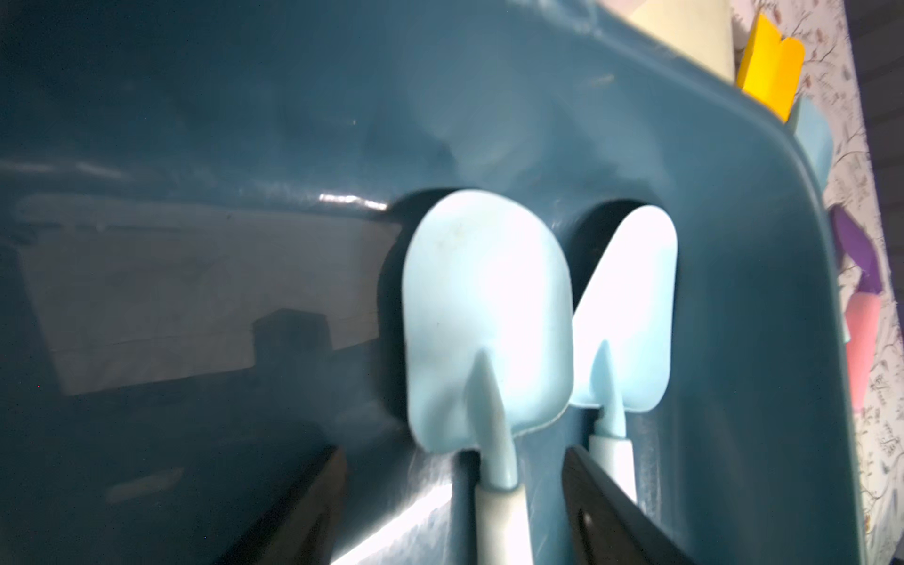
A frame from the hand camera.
Question: In a horizontally flipped copy of this photo, is the pointed blade at (631,313) to the right or left of the rounded blade at (484,313)?
Answer: left

Question: Which of right or left would make the claim 'the pointed blade at (631,313) isn't on the gripper's ___' a lie, judging by the camera view?
Answer: right

